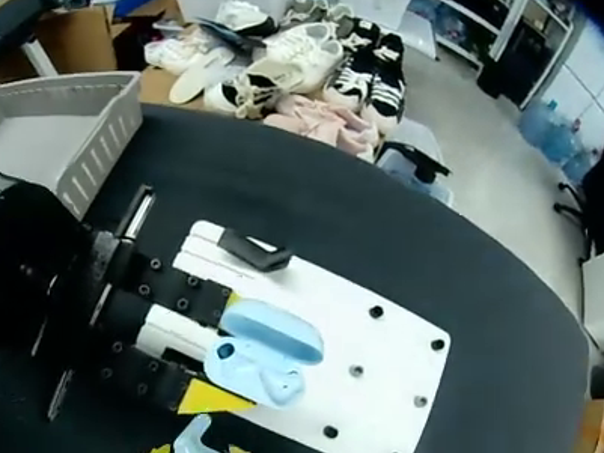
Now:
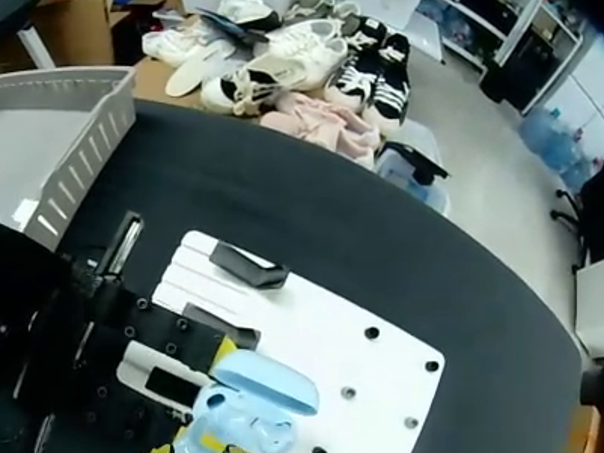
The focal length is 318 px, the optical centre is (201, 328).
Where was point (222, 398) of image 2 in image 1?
[231, 347]
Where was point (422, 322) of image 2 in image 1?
[425, 302]
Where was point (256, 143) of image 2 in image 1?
[259, 138]
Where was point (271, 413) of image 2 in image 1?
[279, 362]
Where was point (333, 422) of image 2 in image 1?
[343, 398]
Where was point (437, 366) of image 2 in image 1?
[443, 344]
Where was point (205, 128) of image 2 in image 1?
[209, 128]
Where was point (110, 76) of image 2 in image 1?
[117, 80]
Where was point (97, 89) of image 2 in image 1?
[104, 94]
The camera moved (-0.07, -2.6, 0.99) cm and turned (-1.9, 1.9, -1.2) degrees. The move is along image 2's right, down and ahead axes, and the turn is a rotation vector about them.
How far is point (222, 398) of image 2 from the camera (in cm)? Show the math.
Same point in image 1: (231, 347)
Lens distortion: small
Corrected for the turn = (231, 347) rotated by (1.9, -1.9, 1.2) degrees = (220, 337)
Shift in y = 337 − 398 = -61 px
Pixels from centre = 337 − 328 = 9 px
Depth = (focal length × move down − pixels from centre × move ahead) / shift = (318 × (-2.6) − 9 × 0.99) / (-61) = (-826.8 − 8.91) / (-61) = -835.71 / (-61) = 13.7 cm
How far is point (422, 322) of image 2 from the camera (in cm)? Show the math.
Same point in image 1: (425, 302)
Lens distortion: too large to triangulate
Depth ≈ 27.6 cm
